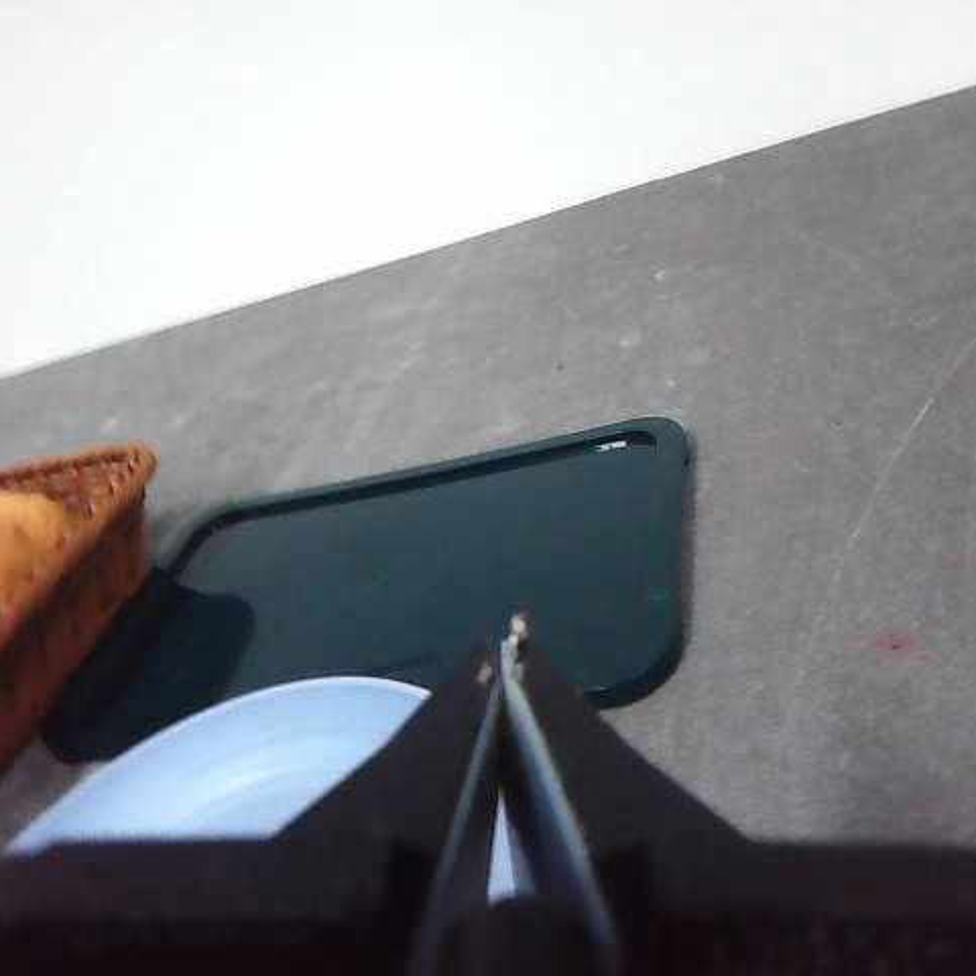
please estimate depth for the dark tray located at (x=444, y=547)
(in cm) Reply in plain English.

Looks like 39.8 cm.

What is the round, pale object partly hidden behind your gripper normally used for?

It is normally used for serving or holding food.

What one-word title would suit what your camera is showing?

Tableware

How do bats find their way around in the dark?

Many bats use echolocation, making high-pitched calls and listening for the echoes.

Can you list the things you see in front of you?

I see a dark tray, part of a light blue plate and part of a brown woven basket on a grey surface, with my gripper in front.

